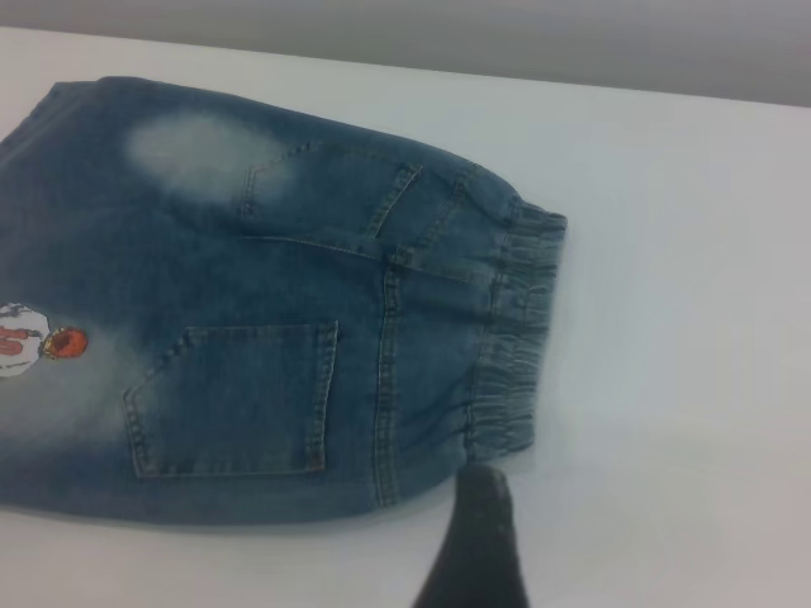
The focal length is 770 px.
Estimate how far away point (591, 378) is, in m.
0.528
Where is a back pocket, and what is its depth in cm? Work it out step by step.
Location: (232, 404)
Edges: (126, 405), (327, 398)
Apparent span = √((327 − 126)² + (405 − 398)²) = 201 px
Physical span ≈ 13.2 cm
Distance from the camera = focal length × physical span ÷ apparent span = 770 × 13.2 ÷ 201 = 50.6 cm
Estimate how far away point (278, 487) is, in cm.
47.6
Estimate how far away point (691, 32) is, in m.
0.757
